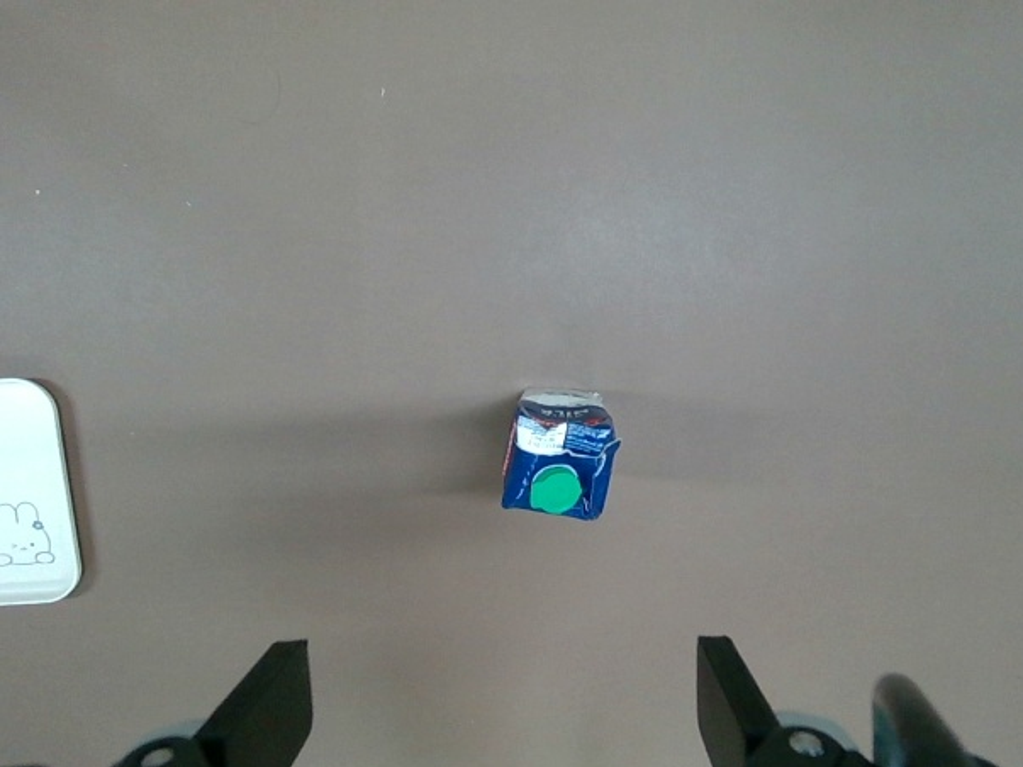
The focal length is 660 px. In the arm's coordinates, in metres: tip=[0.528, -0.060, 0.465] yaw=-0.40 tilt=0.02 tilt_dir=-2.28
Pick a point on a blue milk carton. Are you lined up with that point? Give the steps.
Blue milk carton: at (564, 440)
Spot straight below the gripper: (528, 448)
Offset right in the picture ≈ 0.024 m
Offset up in the picture ≈ 0.006 m
Picture right, in the arm's axes = (cos(yaw), sin(yaw)) = (cos(-0.40), sin(-0.40)) = (0.921, -0.389)
Picture up, in the arm's axes = (-sin(yaw), cos(yaw)) = (0.389, 0.921)
Move = offset right * picture right + offset up * picture up = 0.024 * (0.921, -0.389) + 0.006 * (0.389, 0.921) = (0.024, -0.004) m
Target = tip + move = (0.528, -0.060) + (0.024, -0.004) = (0.552, -0.064) m
Length of the move = sqrt(0.024^2 + (-0.004)^2) = 0.024 m
Lined up (within 0.02 m)? 0.024 >= 0.02, so no
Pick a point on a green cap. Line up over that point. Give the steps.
Green cap: at (555, 484)
Spot straight below the gripper: (528, 448)
Offset right in the picture ≈ 0.017 m
Offset up in the picture ≈ -0.023 m
Picture right, in the arm's axes = (cos(yaw), sin(yaw)) = (cos(-0.40), sin(-0.40)) = (0.921, -0.389)
Picture up, in the arm's axes = (-sin(yaw), cos(yaw)) = (0.389, 0.921)
Move = offset right * picture right + offset up * picture up = 0.017 * (0.921, -0.389) + (-0.023) * (0.389, 0.921) = (0.007, -0.028) m
Target = tip + move = (0.528, -0.060) + (0.007, -0.028) = (0.535, -0.088) m
Length of the move = sqrt(0.007^2 + (-0.028)^2) = 0.029 m
Lined up before the move (within 0.02 m)? 0.029 >= 0.02, so no
